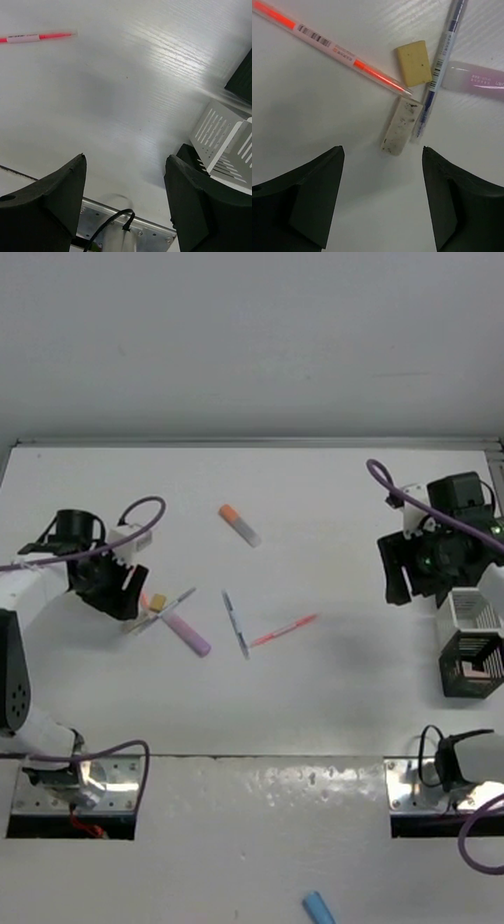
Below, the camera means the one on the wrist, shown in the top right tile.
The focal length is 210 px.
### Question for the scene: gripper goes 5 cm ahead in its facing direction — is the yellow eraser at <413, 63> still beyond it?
Yep

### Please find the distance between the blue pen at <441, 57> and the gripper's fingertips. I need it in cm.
9 cm

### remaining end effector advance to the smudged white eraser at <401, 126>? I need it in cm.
4 cm

